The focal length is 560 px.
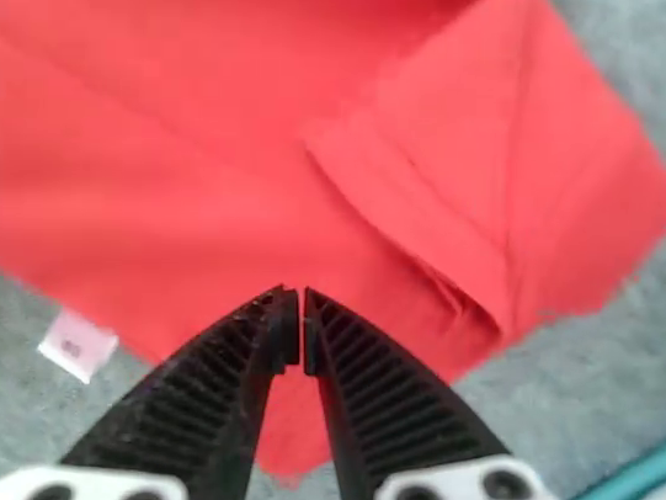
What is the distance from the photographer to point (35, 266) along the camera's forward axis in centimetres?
17.2

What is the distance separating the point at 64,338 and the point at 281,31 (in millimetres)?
120

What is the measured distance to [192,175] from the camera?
6.41 inches

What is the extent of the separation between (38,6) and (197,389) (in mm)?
121

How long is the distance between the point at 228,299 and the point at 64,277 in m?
0.051

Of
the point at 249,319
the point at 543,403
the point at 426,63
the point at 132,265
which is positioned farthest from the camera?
the point at 543,403

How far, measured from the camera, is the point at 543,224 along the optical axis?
0.166 m

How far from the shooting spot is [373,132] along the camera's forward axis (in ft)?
0.513

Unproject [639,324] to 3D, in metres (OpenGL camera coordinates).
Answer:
(0.102, -0.025, -0.188)

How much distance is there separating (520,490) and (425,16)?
118 millimetres

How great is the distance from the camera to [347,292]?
174 mm

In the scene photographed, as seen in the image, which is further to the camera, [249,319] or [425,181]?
[425,181]

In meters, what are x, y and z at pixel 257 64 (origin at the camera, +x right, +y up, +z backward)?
(-0.021, 0.051, -0.153)

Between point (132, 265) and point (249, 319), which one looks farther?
point (132, 265)

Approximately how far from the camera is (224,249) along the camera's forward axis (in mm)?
169

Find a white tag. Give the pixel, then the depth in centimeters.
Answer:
(74, 344), 18.5 centimeters

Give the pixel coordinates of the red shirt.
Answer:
[252,126]

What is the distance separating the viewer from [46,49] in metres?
0.155

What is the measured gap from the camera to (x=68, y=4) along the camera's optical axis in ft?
0.500
